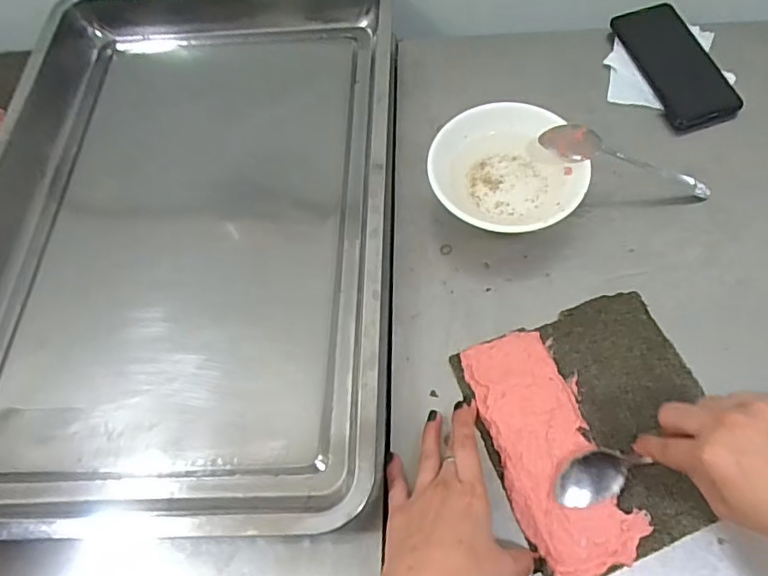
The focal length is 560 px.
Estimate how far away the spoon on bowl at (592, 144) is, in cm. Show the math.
Opposite edges: (538, 139), (709, 188)
Real size parallel to the image plane: about 16.8 cm
Apparent size = sqrt((709 - 538)^2 + (188 - 139)^2) = 178 px
Distance from the camera = focal length * real size / apparent size = 560 * 16.8 / 178 = 52.9 cm
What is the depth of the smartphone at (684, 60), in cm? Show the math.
Opposite edges: (642, 8), (713, 124)
Real size parallel to the image plane: about 14.9 cm
Apparent size = sqrt((713 - 642)^2 + (124 - 8)^2) = 136 px
Distance from the camera = focal length * real size / apparent size = 560 * 14.9 / 136 = 61.4 cm
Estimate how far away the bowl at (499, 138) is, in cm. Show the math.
Opposite edges: (425, 169), (592, 169)
Real size parallel to the image plane: about 15.7 cm
Apparent size = 592 - 425 = 167 px
Distance from the camera = focal length * real size / apparent size = 560 * 15.7 / 167 = 52.6 cm
